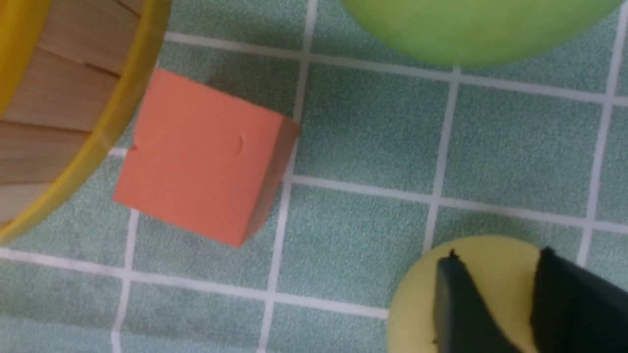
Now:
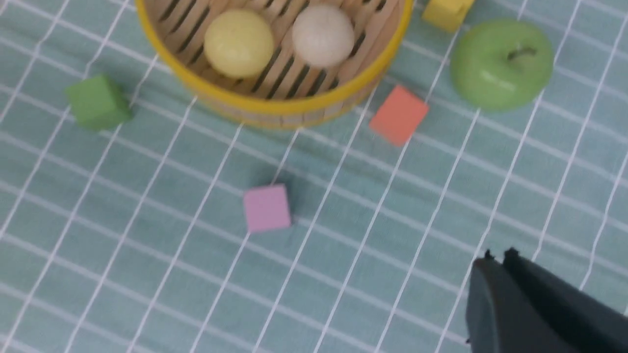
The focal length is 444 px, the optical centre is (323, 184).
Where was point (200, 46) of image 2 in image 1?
out of view
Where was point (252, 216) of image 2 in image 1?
out of view
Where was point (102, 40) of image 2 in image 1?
out of view
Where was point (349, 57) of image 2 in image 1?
out of view
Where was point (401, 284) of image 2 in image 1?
out of view
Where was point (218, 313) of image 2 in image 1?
out of view
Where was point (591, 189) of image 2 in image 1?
out of view
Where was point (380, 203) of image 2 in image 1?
out of view
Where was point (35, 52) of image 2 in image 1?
out of view
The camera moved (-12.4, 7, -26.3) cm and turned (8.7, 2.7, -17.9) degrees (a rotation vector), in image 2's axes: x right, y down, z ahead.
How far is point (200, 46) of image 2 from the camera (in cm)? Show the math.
Same point in image 1: out of view, so can't triangulate
Depth by eye ~ 38.7 cm
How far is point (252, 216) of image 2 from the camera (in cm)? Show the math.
Same point in image 1: out of view, so can't triangulate
Depth by eye ~ 36.9 cm
